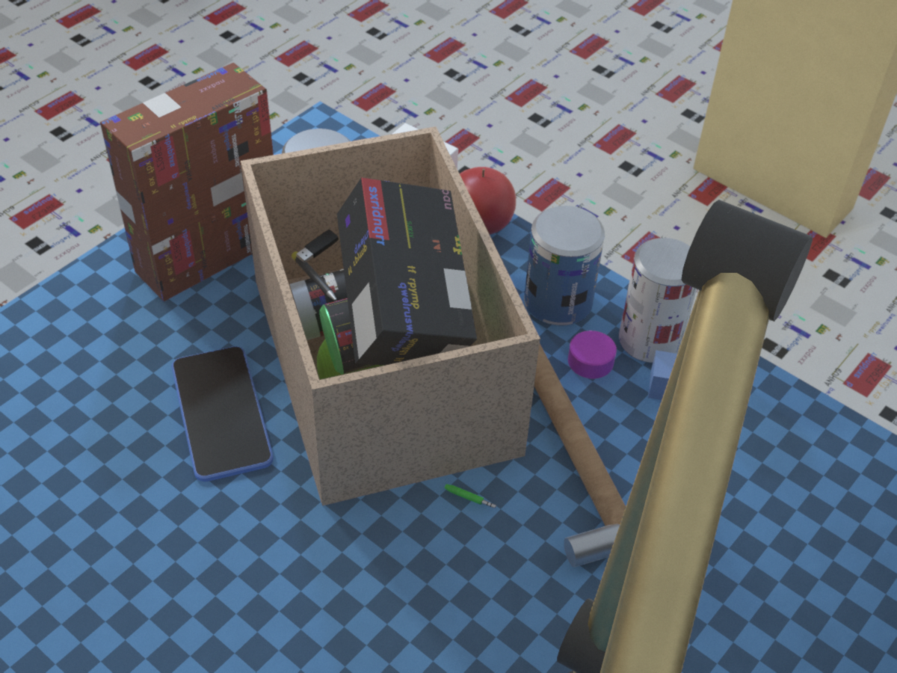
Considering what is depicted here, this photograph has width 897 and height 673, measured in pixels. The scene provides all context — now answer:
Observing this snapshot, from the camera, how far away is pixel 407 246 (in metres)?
1.050

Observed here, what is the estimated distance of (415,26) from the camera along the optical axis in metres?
3.130

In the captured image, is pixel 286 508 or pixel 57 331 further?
pixel 57 331

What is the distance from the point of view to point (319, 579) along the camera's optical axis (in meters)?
1.060

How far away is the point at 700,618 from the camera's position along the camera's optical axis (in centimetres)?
104.5

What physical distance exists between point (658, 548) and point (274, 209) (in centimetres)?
70.3

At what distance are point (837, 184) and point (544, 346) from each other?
1506 millimetres

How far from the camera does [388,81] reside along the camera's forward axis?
2968 mm

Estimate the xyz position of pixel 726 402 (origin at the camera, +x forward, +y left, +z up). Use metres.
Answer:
(0.644, -0.149, -0.036)

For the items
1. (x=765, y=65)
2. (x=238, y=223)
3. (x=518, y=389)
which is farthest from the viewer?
(x=765, y=65)

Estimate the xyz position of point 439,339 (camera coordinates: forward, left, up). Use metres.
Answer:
(1.025, 0.007, -0.002)

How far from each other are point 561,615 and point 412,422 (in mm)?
211

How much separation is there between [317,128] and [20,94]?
1.691 m

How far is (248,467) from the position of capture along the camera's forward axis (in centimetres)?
112.8

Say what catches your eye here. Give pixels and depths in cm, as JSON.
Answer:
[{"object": "can", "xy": [656, 300], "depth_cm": 116.7}, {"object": "cylinder", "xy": [591, 354], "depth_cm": 121.4}]

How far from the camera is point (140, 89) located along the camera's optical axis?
2919 millimetres

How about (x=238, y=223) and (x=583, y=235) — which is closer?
(x=583, y=235)

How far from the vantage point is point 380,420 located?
104.4 cm
